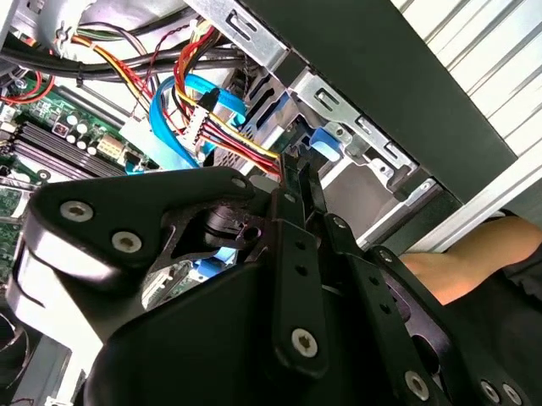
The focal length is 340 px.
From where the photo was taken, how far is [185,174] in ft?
0.334

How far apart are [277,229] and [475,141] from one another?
0.125 m

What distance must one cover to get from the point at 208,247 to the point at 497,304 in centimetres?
61.1

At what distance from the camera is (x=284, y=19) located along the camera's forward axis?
0.401ft

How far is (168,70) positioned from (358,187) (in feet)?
0.520

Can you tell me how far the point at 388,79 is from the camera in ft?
0.460

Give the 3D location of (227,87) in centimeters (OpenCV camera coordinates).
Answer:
(-3.4, -9.1, 26.7)

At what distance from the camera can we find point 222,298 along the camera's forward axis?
0.075m

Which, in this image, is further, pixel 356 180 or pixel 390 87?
pixel 356 180

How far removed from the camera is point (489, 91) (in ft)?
1.115

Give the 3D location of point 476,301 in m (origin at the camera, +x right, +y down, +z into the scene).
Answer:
(0.343, 0.167, 0.551)

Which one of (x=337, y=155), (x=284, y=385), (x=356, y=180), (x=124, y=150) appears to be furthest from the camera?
(x=124, y=150)

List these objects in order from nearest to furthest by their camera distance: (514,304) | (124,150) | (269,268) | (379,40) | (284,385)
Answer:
(284,385) < (269,268) < (379,40) < (124,150) < (514,304)

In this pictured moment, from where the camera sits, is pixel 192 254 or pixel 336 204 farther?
pixel 336 204

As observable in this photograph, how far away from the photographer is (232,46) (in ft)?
0.718

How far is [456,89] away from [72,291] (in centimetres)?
16.0

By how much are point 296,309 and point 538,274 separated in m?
0.641

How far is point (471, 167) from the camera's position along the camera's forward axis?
0.171m

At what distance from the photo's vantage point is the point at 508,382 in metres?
0.085

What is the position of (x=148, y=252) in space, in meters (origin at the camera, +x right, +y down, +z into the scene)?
(-0.026, 0.011, 0.070)

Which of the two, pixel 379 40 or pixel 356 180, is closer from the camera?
pixel 379 40

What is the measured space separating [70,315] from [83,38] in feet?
0.696

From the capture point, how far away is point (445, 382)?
0.088 metres
